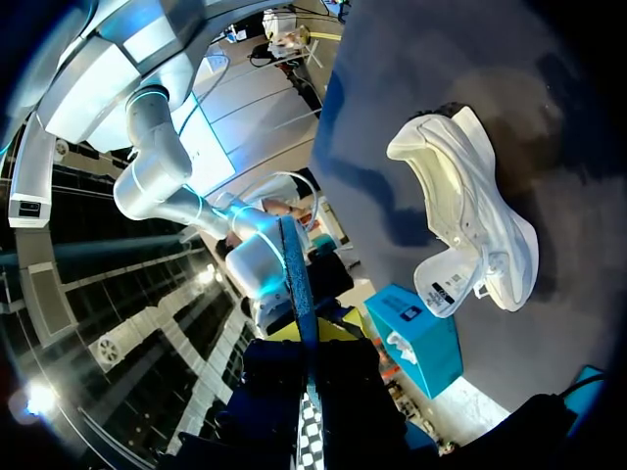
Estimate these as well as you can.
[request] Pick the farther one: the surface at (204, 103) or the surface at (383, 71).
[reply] The surface at (204, 103) is the farther one.
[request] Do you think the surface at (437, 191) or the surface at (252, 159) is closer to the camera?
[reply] The surface at (437, 191), by the look of it.
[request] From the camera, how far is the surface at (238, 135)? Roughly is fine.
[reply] 7 feet, roughly.
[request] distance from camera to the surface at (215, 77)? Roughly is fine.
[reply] I'd say 6 feet.
